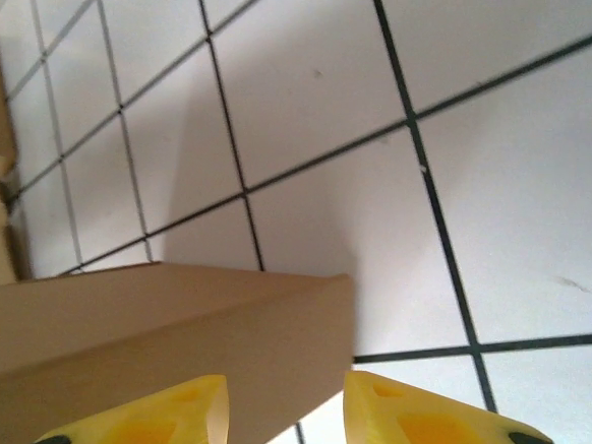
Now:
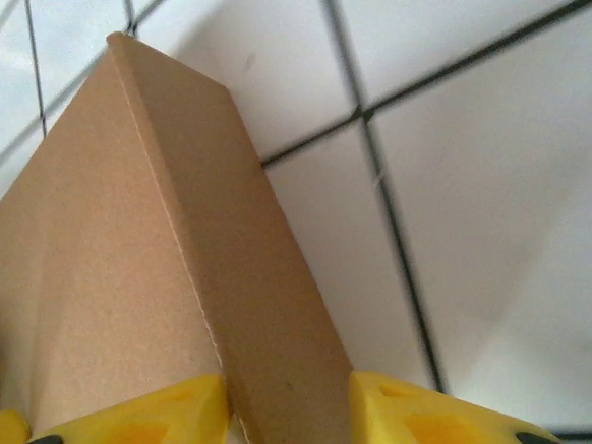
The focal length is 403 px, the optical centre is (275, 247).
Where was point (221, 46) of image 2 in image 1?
[291, 58]
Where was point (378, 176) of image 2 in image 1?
[423, 168]
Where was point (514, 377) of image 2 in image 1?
[517, 312]
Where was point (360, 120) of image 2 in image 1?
[408, 125]
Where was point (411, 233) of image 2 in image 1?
[446, 211]
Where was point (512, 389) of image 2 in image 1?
[515, 320]
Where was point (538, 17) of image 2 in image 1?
[545, 56]
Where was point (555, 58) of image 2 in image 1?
[556, 87]
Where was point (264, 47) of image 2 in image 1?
[329, 62]
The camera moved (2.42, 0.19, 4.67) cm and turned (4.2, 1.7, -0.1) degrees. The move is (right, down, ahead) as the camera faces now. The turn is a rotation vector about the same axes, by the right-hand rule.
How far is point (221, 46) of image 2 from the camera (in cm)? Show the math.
Same point in image 1: (291, 58)
Lens distortion: small
Without the rotation = (291, 58) rotated by (-4.2, -1.7, 0.1) degrees = (279, 93)
Shift in x = 279 - 221 = 58 px
Pixels from centre = 279 - 275 = 4 px
Depth = (focal length * move right - pixels from centre * move ahead) / shift = (403 * 2.42 - 4 * 4.67) / 58 = (975.26 - 18.68) / 58 = 956.58 / 58 = 16.5 cm
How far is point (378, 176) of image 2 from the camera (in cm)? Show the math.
Same point in image 1: (423, 168)
Lens distortion: small
Without the rotation = (423, 168) rotated by (-4.2, -1.7, 0.1) degrees = (408, 199)
Shift in x = 408 - 378 = 30 px
Pixels from centre = 408 - 275 = 133 px
Depth = (focal length * move right - pixels from centre * move ahead) / shift = (403 * 2.42 - 133 * 4.67) / 30 = (975.26 - 621.11) / 30 = 354.15 / 30 = 11.8 cm
